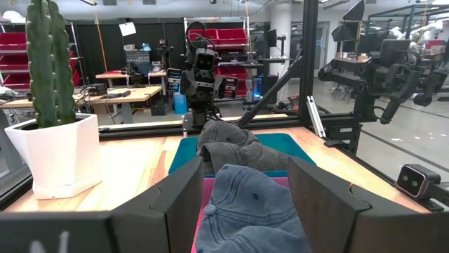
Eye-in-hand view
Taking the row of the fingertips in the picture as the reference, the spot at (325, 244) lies below it.
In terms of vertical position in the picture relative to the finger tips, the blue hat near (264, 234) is further down.
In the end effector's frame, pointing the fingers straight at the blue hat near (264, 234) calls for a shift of 2.7 centimeters right and 12.1 centimeters down.
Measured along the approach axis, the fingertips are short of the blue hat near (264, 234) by 8.0 centimeters.
